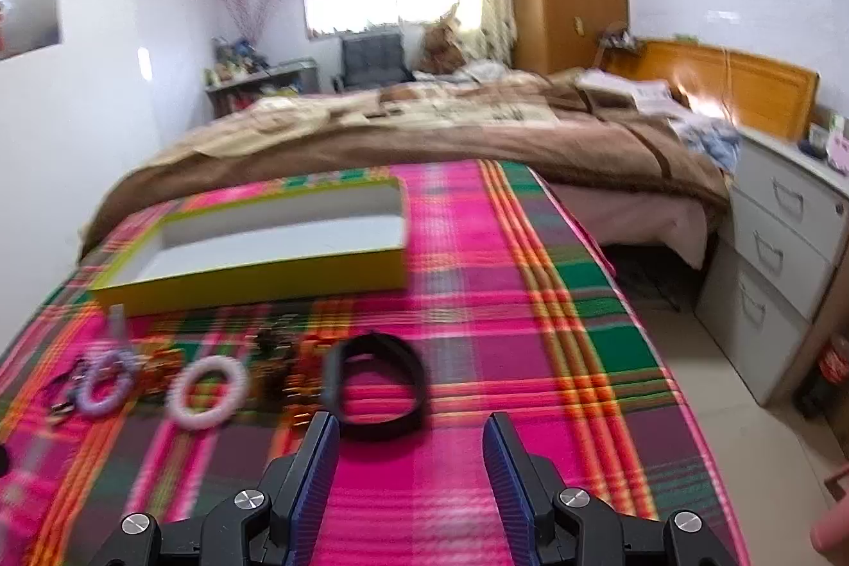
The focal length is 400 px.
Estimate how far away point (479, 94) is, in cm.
126.2
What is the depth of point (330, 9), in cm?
224.4
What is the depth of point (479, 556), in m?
0.132
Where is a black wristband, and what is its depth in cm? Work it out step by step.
Position in the image: (387, 349)
Edges: (322, 382), (428, 390)
Size in the image = √((428 − 322)² + (390 − 382)²) = 106 px
Real size ≈ 5.2 cm
Depth = focal length × real size ÷ size in the image = 400 × 5.2 ÷ 106 = 19.6 cm
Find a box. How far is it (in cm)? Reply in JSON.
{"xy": [323, 239], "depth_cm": 34.4}
